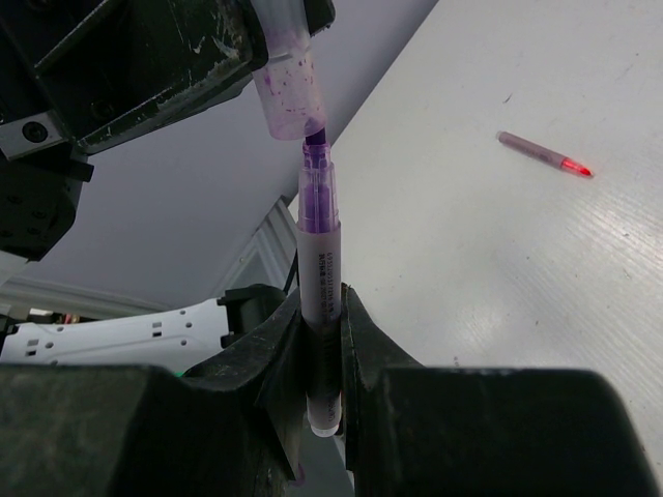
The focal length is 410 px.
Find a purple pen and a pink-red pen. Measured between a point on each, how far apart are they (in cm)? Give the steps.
Purple pen: pixel (318, 237), depth: about 9.8 cm
Pink-red pen: pixel (514, 142), depth: about 40.8 cm
Difference across the image: about 20.8 cm
Depth difference = 40.8 - 9.8 = 31.0 cm
Straight-line distance = sqrt(difference across the image^2 + depth difference^2) = sqrt(20.8^2 + 31.0^2) = 37.3 cm
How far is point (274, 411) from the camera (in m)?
0.071
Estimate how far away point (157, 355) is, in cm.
37.9
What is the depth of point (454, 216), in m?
0.441
